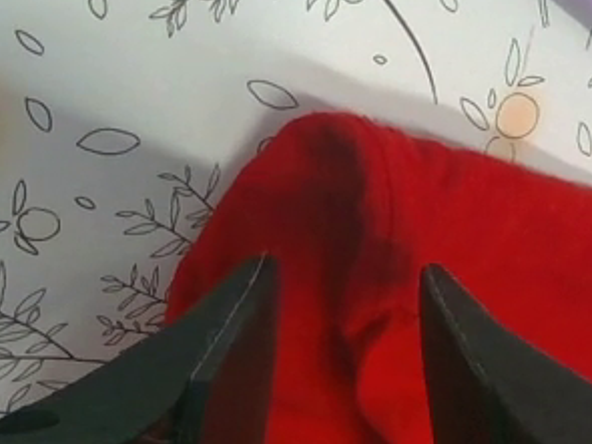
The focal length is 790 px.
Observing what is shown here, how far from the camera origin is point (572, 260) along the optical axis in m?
0.19

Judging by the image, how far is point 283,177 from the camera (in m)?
0.15

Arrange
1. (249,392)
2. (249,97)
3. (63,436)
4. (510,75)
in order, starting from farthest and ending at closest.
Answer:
(510,75), (249,97), (249,392), (63,436)

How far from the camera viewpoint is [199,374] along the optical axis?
0.09 metres

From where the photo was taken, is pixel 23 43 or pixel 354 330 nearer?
pixel 23 43

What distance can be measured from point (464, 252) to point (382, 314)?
2.3cm

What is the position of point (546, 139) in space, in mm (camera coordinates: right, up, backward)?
(61, 20, -186)

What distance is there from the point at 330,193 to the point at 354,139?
12 millimetres

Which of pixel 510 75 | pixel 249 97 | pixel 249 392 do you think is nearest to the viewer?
pixel 249 392

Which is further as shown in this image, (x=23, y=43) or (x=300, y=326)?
(x=300, y=326)

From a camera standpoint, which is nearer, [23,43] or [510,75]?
[23,43]

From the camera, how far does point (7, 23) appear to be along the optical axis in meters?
0.13

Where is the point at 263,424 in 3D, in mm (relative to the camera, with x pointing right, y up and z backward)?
(-6, -37, -147)

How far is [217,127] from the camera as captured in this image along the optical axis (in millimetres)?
149

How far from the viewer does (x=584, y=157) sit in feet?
0.64

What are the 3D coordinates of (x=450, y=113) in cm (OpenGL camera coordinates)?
(3.4, 2.4, -17.1)

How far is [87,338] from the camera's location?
6.03 inches

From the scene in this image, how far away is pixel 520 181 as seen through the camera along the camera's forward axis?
0.566 feet

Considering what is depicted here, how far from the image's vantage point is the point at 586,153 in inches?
7.62

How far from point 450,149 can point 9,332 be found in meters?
0.09

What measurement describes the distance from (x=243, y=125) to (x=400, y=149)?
0.102ft

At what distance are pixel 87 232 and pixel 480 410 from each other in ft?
0.28

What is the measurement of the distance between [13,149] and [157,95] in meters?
0.03
